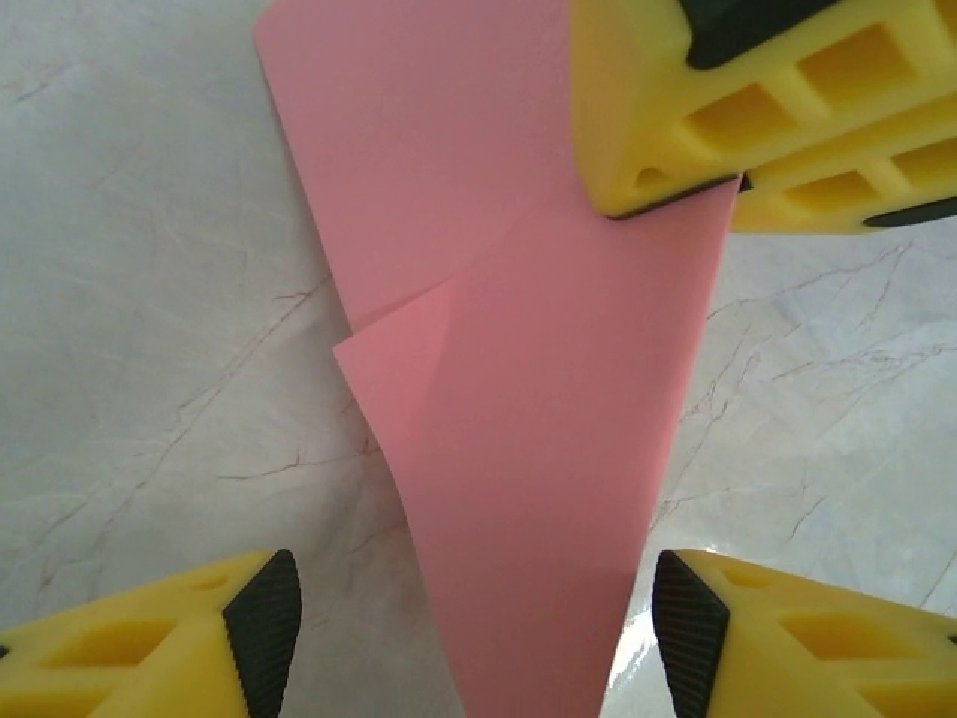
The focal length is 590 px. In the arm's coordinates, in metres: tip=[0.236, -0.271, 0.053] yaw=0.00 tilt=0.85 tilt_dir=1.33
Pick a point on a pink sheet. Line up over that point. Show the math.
Pink sheet: at (554, 373)
Going straight down, the gripper lands at: (461, 583)
Error right in the image ≈ 0.011 m
Error up in the image ≈ 0.033 m
Image right, in the arm's axes = (cos(yaw), sin(yaw)) = (cos(0.00), sin(0.00)) = (1.000, 0.000)
Image up, in the arm's axes = (-sin(yaw), cos(yaw)) = (0.000, 1.000)
Move = error right × image right + error up × image up = 0.011 × (1.000, 0.000) + 0.033 × (0.000, 1.000) = (0.011, 0.033) m
Goal = tip + move = (0.236, -0.271) + (0.011, 0.033) = (0.247, -0.238) m
Distance to move = √(0.011² + 0.033²) = 0.035 m
Lined up to begin with (within 0.02 m)? 0.035 ≥ 0.02, so no
